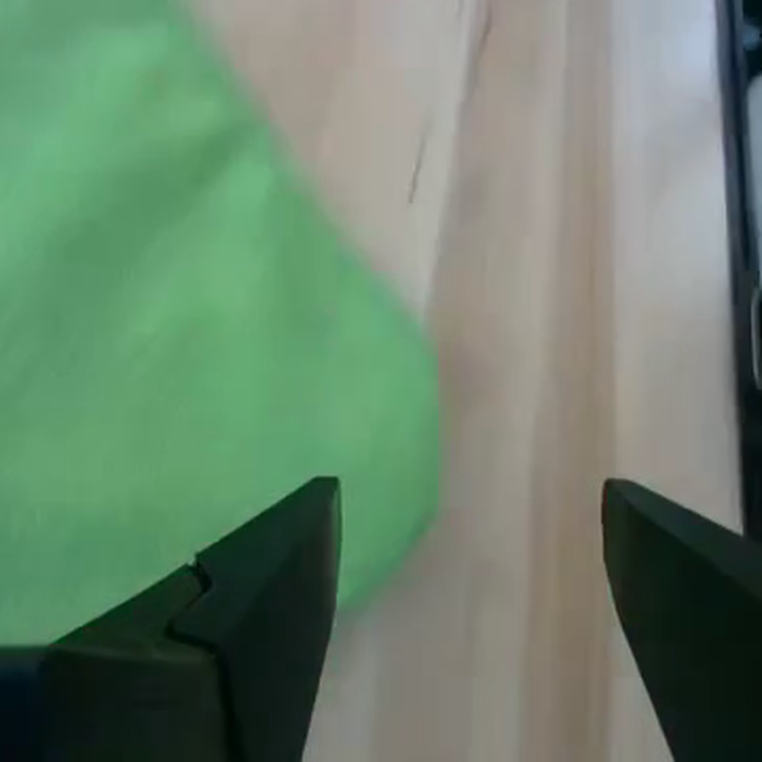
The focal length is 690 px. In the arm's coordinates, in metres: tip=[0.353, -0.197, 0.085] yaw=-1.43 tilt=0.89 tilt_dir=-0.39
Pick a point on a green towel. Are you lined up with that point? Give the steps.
Green towel: pixel (73, 341)
Spot straight below the gripper: (290, 561)
Gap right in the image ≈ -0.057 m
Gap up in the image ≈ 0.045 m
Image right, in the arm's axes = (cos(yaw), sin(yaw)) = (cos(-1.43), sin(-1.43)) = (0.140, -0.990)
Image up, in the arm's axes = (-sin(yaw), cos(yaw)) = (0.990, 0.140)
Move = gap right × image right + gap up × image up = -0.057 × (0.140, -0.990) + 0.045 × (0.990, 0.140) = (0.037, 0.063) m
Goal = tip + move = (0.353, -0.197) + (0.037, 0.063) = (0.390, -0.134) m
Length of the move = √(0.037² + 0.063²) = 0.073 m
Lined up (within 0.02 m)? 0.073 ≥ 0.02, so no
